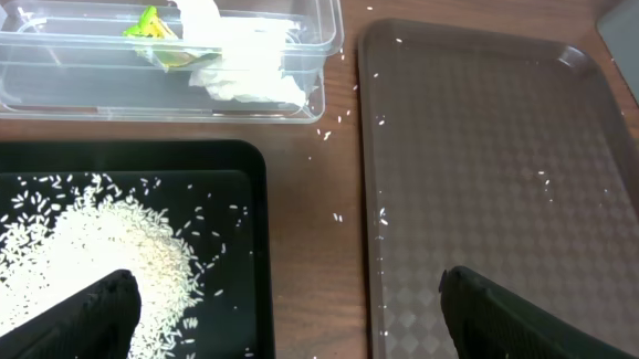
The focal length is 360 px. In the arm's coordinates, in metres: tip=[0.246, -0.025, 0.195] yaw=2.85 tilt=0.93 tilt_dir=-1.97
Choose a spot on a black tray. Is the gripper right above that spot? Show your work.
Black tray: pixel (217, 167)
Spot straight below the gripper: (248, 320)
Offset right in the image ≈ -0.035 m
Offset up in the image ≈ 0.125 m
Image right, in the arm's axes = (cos(yaw), sin(yaw)) = (cos(2.85), sin(2.85)) = (-0.958, 0.287)
Image up, in the arm's axes = (-sin(yaw), cos(yaw)) = (-0.287, -0.958)
Move = offset right × image right + offset up × image up = -0.035 × (-0.958, 0.287) + 0.125 × (-0.287, -0.958) = (-0.002, -0.130) m
Target = tip + move = (0.246, -0.025) + (-0.002, -0.130) = (0.244, -0.155) m
Distance to move = √((-0.002)² + (-0.130)²) = 0.130 m
Lined up (within 0.02 m)? 0.130 ≥ 0.02, so no
